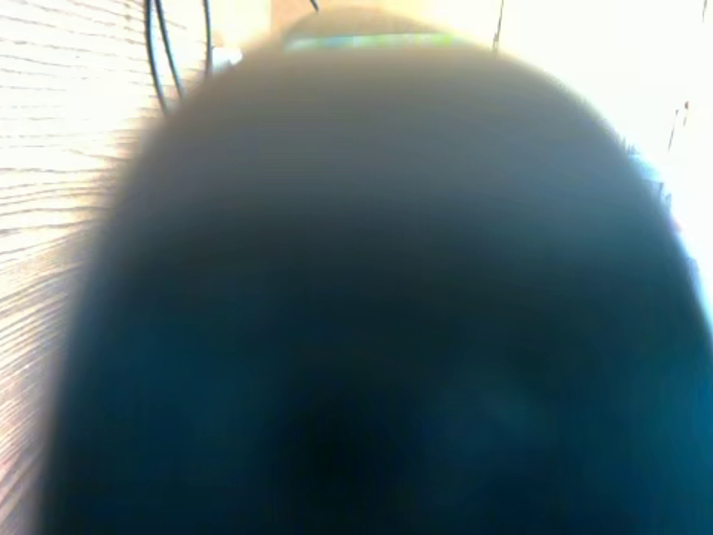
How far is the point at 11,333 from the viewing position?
24.8cm

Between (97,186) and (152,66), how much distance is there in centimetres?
13.4

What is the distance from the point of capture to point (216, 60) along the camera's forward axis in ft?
1.882

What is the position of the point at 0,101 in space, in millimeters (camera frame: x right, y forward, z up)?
(-171, 229, 80)

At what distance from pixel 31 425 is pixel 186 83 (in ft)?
1.123

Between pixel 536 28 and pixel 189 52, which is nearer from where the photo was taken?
pixel 189 52

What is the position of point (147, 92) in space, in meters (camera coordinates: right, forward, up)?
(-0.171, 0.393, 0.143)

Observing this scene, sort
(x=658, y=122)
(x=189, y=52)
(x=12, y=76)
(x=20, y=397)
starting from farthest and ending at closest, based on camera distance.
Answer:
(x=658, y=122), (x=189, y=52), (x=20, y=397), (x=12, y=76)

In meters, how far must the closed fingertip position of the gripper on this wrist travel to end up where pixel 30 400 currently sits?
0.253

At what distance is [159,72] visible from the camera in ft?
1.355

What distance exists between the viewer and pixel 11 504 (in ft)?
0.843

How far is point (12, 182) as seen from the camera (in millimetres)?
241

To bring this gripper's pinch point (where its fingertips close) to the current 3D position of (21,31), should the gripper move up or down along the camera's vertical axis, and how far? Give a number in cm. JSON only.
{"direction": "up", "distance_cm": 15.3}

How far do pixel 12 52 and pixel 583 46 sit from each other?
3.432 ft

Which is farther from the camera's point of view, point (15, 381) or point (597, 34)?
point (597, 34)

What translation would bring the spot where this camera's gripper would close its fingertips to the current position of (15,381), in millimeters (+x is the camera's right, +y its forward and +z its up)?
(-181, 159, -27)

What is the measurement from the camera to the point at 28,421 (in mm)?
268

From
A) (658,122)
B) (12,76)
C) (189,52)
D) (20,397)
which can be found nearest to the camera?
(12,76)

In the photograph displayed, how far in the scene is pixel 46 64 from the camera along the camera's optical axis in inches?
10.29

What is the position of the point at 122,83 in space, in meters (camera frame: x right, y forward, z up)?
(-0.170, 0.349, 0.134)

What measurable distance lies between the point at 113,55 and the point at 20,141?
4.74 inches

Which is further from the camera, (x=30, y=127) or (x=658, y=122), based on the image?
(x=658, y=122)

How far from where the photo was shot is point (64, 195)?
0.287 m

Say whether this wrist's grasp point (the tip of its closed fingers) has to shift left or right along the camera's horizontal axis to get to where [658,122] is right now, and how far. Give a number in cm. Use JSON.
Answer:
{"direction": "right", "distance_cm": 61.9}

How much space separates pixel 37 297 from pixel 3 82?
113 millimetres

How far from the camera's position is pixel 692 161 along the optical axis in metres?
0.972
